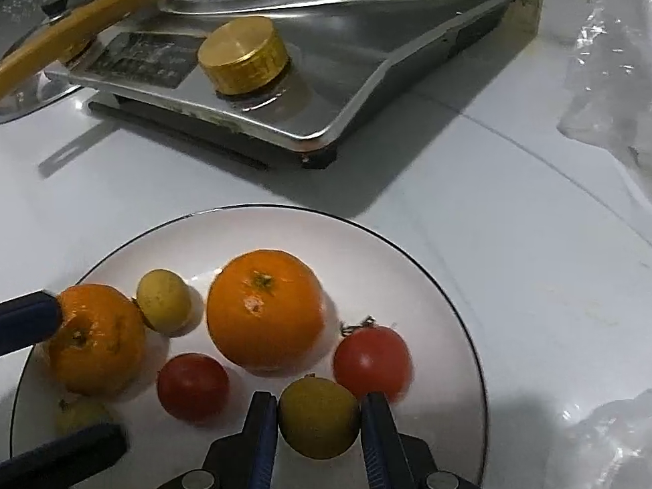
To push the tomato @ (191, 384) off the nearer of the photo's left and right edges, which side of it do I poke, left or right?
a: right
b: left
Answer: a: right
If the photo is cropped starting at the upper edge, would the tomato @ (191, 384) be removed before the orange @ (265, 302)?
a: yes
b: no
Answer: b: no
